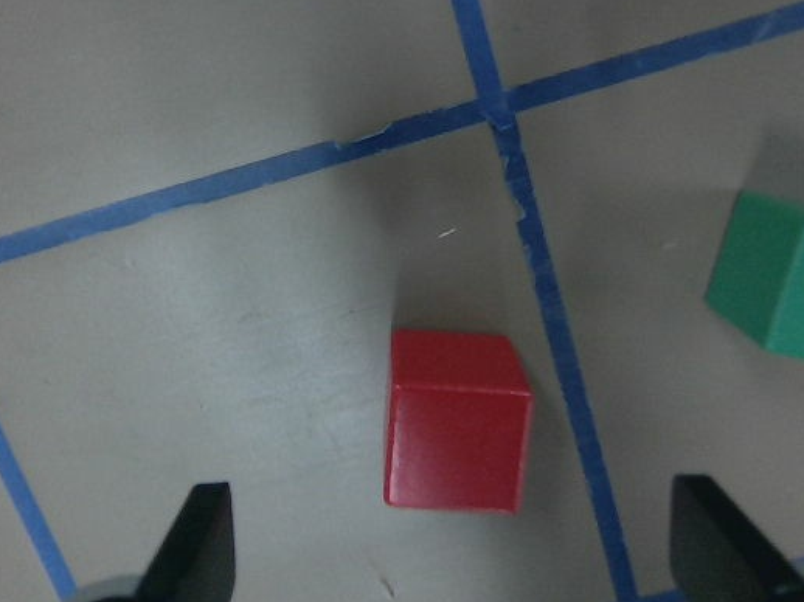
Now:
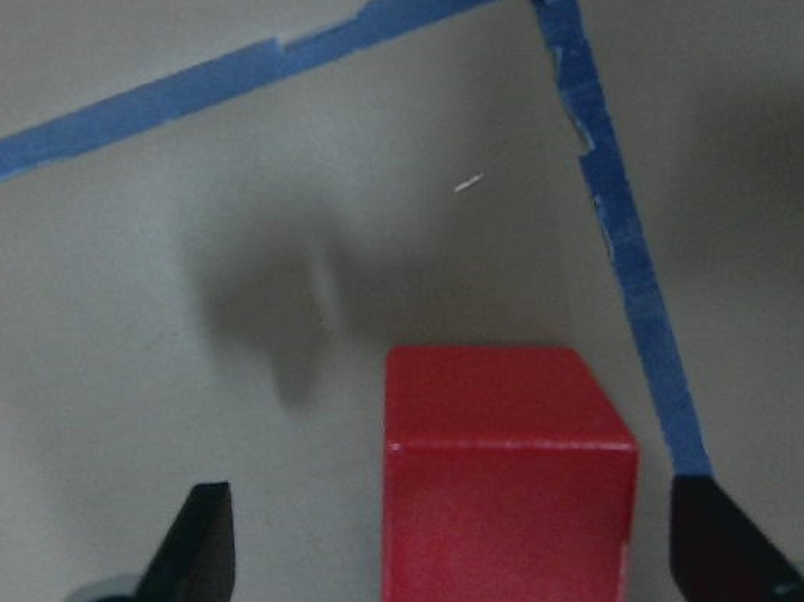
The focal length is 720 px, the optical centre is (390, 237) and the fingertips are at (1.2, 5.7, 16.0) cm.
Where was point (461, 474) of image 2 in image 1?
[431, 406]
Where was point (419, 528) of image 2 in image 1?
[404, 439]
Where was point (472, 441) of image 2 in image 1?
[440, 386]
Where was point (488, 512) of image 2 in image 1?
[445, 430]
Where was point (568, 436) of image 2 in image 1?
[495, 386]
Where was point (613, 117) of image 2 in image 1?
[538, 199]
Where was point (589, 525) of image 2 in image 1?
[502, 438]
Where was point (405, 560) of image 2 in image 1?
[395, 459]
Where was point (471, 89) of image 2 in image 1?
[451, 177]
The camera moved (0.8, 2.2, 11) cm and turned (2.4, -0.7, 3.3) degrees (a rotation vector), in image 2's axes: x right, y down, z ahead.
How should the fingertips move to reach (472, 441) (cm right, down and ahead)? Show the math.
In image 1: (440, 386)
Lens distortion: small, but the point shifts too little to triangulate reliably
Depth ≈ 14.1 cm
Right of the camera = (x - centre x) * depth / focal length = (472 - 390) * 14.1 / 720 = 1.6 cm
Down from the camera = (y - centre y) * depth / focal length = (441 - 237) * 14.1 / 720 = 4.0 cm
From the fingertips = (right, down, depth) - fingertips = (1.6, 4.0, 14.1) - (1.2, 5.7, 16.0) = (0.4, -1.7, -1.9) cm
Is that point where the fingertips would close? no
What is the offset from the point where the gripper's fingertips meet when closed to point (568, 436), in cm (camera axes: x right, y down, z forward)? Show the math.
In image 1: (495, 386)
Lens distortion: small
With the camera's turn undone = (495, 386) rotated by (-2.4, 0.7, -3.3) degrees = (514, 411)
Shift in x = 514 - 568 = -54 px
Pixels from centre = 514 - 390 = 124 px
Depth = (focal length * move right - pixels from centre * move ahead) / shift = (720 * 0.8 - 124 * 11) / (-54) = (576 - 1364) / (-54) = -788 / (-54) = 14.6 cm
Right of the camera = (x - centre x) * depth / focal length = (568 - 390) * 14.6 / 720 = 3.6 cm
Down from the camera = (y - centre y) * depth / focal length = (436 - 237) * 14.6 / 720 = 4.0 cm
From the fingertips = (right, down, depth) - fingertips = (3.6, 4.0, 14.6) - (1.2, 5.7, 16.0) = (2.4, -1.7, -1.4) cm
Is that point where the fingertips would close? no
